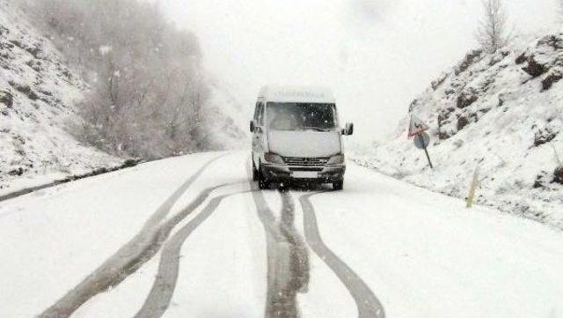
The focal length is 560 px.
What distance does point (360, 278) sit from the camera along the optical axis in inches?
237

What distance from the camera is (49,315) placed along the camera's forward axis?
15.3 ft

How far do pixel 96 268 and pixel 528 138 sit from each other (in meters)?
11.8

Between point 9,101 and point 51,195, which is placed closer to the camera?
point 51,195

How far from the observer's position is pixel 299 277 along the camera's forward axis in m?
5.99

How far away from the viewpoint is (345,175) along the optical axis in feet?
57.3

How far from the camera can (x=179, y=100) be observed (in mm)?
38531

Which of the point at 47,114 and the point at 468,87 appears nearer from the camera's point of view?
the point at 468,87

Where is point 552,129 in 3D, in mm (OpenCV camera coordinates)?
(6572, -705, 13594)

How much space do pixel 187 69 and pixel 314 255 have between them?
42.5 metres

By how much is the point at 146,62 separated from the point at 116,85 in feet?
40.4

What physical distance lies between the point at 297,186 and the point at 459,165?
17.0 ft

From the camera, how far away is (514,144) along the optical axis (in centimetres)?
1466

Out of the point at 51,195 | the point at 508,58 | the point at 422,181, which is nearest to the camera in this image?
the point at 51,195

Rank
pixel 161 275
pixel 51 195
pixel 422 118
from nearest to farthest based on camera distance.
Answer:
pixel 161 275 → pixel 51 195 → pixel 422 118

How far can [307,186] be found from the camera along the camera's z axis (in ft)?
46.4

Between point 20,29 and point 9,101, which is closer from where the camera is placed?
point 9,101

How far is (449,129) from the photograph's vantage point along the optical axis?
798 inches

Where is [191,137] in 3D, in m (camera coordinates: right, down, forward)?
(-6.36, -1.49, 39.47)

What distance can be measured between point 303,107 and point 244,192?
8.84ft

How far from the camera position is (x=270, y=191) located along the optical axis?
41.8ft

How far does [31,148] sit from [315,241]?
590 inches

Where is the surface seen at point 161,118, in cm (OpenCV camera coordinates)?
(-752, -253, 3503)
